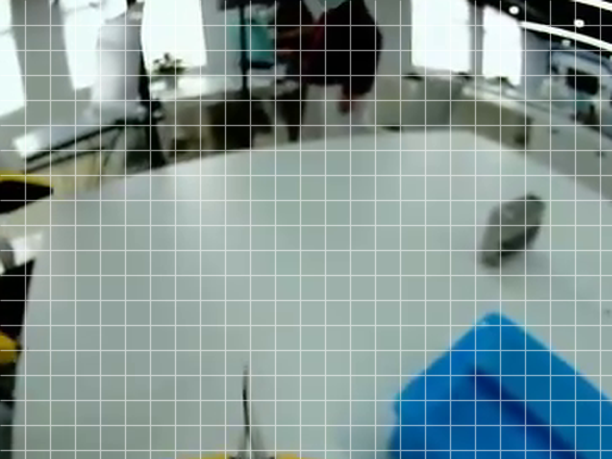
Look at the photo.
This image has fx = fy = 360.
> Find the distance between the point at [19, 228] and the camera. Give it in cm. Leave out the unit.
208.0
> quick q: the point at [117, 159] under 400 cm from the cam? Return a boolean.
true
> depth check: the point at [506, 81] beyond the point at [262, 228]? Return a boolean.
true
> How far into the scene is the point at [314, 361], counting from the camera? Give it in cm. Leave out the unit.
25.9
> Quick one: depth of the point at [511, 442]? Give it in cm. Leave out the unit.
18.9
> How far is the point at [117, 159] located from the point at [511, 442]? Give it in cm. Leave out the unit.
217.5
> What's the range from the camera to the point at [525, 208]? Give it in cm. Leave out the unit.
37.9
